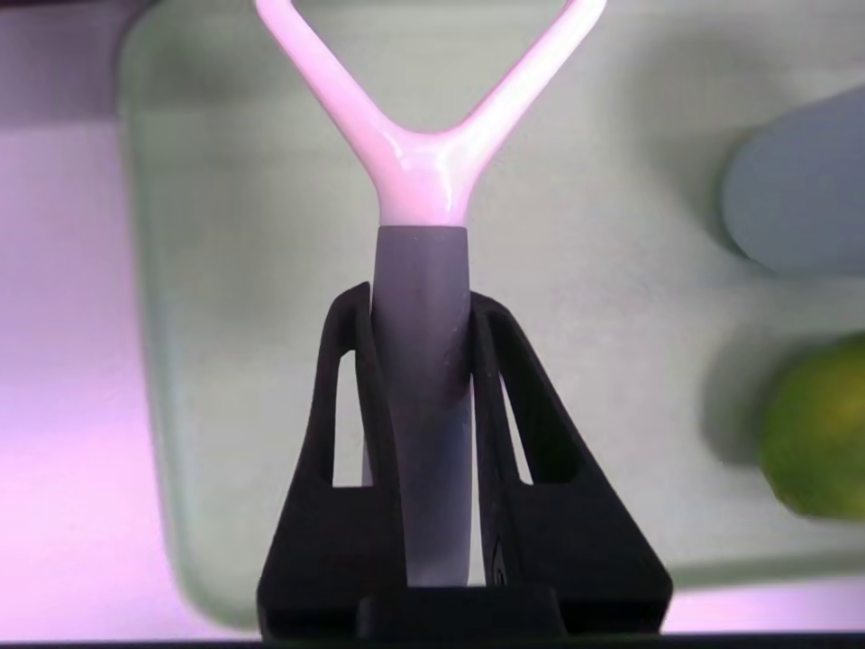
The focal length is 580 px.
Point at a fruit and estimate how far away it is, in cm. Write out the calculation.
Location: (859, 413)
Opposite edges: (856, 334), (856, 519)
Apparent size = 519 - 334 = 185 px
True size: about 7.1 cm
Depth = focal length * true size / apparent size = 580 * 7.1 / 185 = 22.3 cm
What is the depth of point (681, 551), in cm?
26.9
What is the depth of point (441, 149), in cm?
11.3
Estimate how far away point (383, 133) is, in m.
0.12
